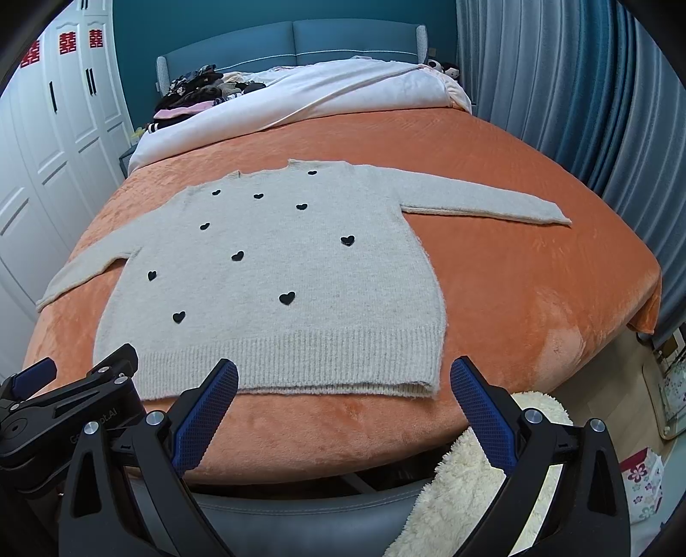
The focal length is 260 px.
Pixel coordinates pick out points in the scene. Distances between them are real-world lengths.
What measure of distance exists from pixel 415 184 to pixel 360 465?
50.1 cm

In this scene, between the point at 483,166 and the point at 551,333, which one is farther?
the point at 483,166

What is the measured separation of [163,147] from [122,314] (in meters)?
0.897

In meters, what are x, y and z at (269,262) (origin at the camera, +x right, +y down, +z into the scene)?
(-0.105, -0.038, 0.363)

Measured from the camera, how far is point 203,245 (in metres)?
0.397

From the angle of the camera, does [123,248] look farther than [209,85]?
No

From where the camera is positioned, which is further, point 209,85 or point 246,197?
point 209,85

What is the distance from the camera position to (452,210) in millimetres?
461

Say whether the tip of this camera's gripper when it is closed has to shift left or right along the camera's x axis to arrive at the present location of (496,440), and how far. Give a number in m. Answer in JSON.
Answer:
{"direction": "right", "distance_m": 0.049}

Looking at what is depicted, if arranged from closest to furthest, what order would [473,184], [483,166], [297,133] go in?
[473,184] < [483,166] < [297,133]

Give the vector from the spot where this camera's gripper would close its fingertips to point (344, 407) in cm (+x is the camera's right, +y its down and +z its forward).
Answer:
(-0.1, 8.5, 12.7)

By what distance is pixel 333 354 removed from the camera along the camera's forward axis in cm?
27.3

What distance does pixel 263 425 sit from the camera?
0.243 m

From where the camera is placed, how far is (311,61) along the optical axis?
1.310 metres

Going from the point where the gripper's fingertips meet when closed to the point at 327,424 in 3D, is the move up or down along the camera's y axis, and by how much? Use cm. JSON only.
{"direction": "down", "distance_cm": 10.0}

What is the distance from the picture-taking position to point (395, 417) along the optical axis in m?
0.244

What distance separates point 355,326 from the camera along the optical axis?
0.961 ft

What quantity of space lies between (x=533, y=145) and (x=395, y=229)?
179.0cm

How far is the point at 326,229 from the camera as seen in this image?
40.6 centimetres

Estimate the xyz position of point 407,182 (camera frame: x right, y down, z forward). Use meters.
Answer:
(0.132, -0.222, 0.515)

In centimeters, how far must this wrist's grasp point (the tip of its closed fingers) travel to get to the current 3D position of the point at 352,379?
13.6

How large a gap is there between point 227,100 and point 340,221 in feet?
3.067

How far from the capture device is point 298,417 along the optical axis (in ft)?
0.822

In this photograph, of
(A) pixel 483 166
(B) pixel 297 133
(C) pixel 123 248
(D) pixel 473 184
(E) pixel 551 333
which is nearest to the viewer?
(E) pixel 551 333

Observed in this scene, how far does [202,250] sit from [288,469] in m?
0.344

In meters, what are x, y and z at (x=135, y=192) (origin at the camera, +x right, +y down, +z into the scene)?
(-0.708, -0.329, 0.654)

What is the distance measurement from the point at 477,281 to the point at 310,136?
2.408ft
